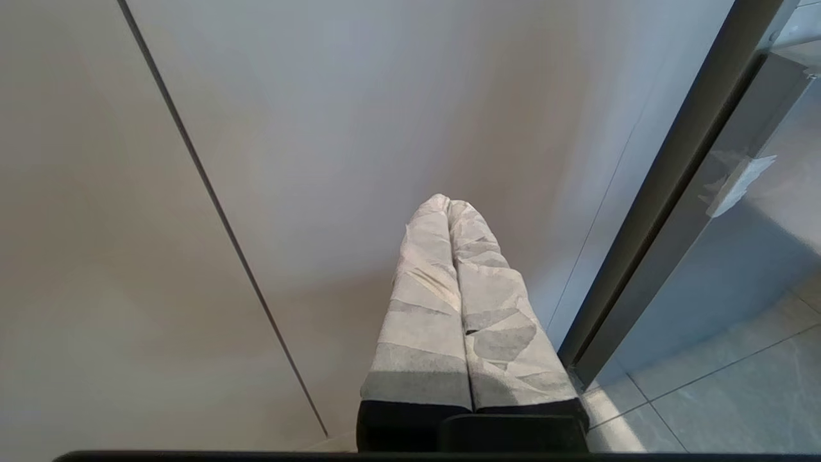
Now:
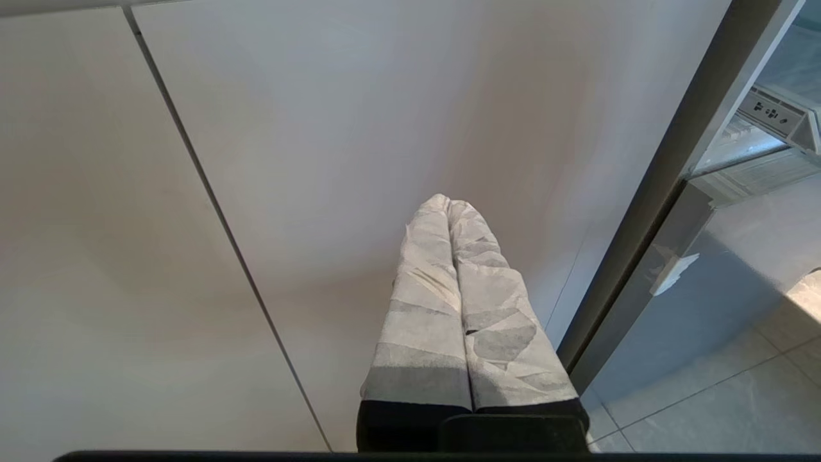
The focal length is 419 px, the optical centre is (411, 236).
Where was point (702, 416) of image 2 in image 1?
[740, 387]
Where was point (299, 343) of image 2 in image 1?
[280, 268]
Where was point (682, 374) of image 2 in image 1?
[716, 343]
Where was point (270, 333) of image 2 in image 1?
[242, 249]
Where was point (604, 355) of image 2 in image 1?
[637, 312]
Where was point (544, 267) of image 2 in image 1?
[575, 192]
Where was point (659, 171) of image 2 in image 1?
[718, 62]
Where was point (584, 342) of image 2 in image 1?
[612, 299]
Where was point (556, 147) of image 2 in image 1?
[601, 0]
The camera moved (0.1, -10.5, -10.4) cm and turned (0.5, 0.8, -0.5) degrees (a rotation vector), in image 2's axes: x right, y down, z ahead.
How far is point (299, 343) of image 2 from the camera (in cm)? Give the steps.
Same point in image 1: (280, 268)
Lens distortion: small
Corrected for the turn = (280, 268) rotated by (-0.5, -0.8, 0.5) degrees = (273, 271)
Parallax in y = 271 − 343 = -72 px
Pixels from centre = 271 − 236 = 35 px
Depth = (focal length × move down − pixels from centre × move ahead) / parallax = (419 × (-10.5) − 35 × (-10.4)) / (-72) = (-4399.5 − (-364)) / (-72) = -4035.5 / (-72) = 56.0 cm
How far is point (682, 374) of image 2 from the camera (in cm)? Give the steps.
Same point in image 1: (716, 343)
Lens distortion: small
Corrected for the turn = (716, 343) rotated by (-0.5, -0.8, 0.5) degrees = (707, 348)
Parallax in y = 348 − 374 = -26 px
Pixels from centre = 348 − 236 = 112 px
Depth = (focal length × move down − pixels from centre × move ahead) / parallax = (419 × (-10.5) − 112 × (-10.4)) / (-26) = (-4399.5 − (-1164.8)) / (-26) = -3234.7 / (-26) = 124.4 cm
